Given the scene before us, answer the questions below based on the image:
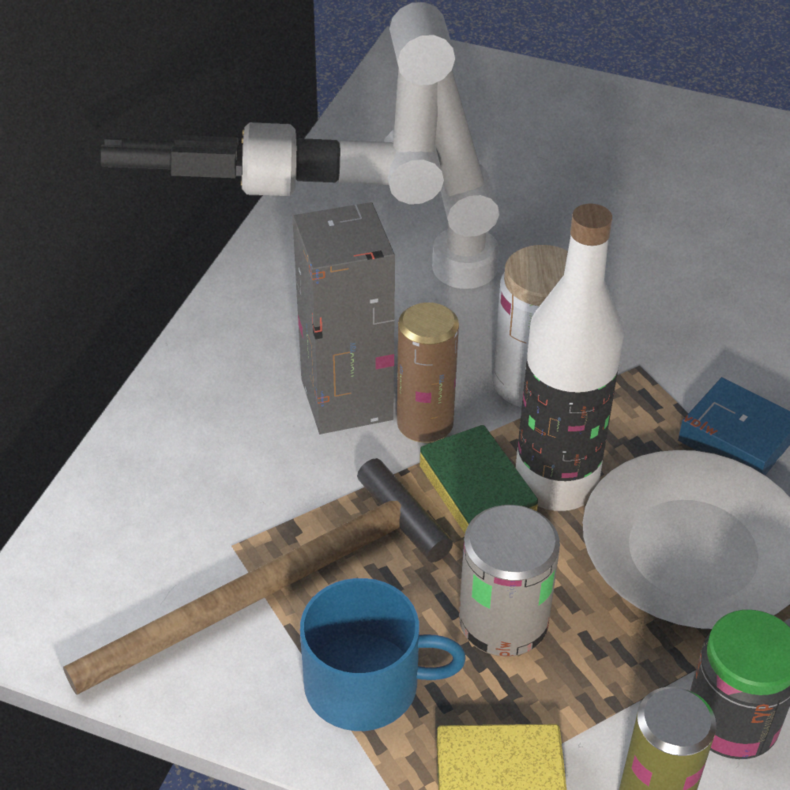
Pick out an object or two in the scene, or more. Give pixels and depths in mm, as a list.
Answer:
- can (426, 371): 1244 mm
- mug (366, 644): 1152 mm

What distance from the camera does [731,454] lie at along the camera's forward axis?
50.47 inches

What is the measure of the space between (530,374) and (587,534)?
0.151 meters

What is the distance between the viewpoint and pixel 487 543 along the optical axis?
42.93 inches

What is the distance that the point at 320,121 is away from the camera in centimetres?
167.6

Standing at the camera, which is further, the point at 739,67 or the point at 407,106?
the point at 739,67

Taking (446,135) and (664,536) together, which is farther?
(446,135)

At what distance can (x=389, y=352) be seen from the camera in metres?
1.270

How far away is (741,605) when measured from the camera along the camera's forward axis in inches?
46.21

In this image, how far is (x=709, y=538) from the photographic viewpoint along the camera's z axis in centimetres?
123.2

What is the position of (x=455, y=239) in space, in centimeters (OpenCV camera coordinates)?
(6.1, -15.8, 144.0)

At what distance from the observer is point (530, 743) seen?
1.063m

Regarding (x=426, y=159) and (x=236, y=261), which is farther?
(x=236, y=261)

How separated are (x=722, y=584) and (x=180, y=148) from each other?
624 mm

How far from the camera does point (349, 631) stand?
45.42 inches

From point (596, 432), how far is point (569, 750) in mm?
266

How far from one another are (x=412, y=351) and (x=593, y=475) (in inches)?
7.57

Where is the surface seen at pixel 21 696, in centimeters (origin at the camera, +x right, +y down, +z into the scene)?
(-29.7, 24.0, 112.9)
